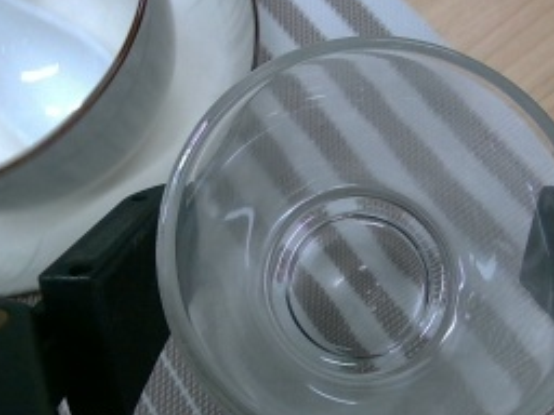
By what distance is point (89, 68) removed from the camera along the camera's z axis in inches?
6.77

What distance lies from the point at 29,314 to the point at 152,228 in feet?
0.079

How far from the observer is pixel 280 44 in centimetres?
20.4

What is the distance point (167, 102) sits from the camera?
0.197 meters

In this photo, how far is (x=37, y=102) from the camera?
172 millimetres

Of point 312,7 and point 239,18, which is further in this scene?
point 312,7

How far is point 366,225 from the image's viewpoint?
0.530 ft

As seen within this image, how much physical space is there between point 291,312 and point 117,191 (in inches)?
3.42

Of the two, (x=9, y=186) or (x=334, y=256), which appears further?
(x=334, y=256)

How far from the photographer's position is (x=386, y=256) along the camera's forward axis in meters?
0.159

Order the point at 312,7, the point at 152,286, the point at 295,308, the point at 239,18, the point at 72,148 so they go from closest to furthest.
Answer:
the point at 152,286 < the point at 72,148 < the point at 295,308 < the point at 239,18 < the point at 312,7

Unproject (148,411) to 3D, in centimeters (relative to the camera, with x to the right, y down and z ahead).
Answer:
(-4.6, 7.3, 17.4)

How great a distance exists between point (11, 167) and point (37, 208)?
1.34 inches

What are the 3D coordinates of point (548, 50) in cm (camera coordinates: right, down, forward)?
(11.2, -6.5, 18.2)

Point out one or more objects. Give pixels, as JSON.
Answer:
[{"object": "clear glass", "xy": [377, 251]}]

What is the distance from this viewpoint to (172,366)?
17.7 cm

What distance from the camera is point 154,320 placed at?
88 millimetres

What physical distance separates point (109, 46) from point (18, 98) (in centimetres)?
3.6
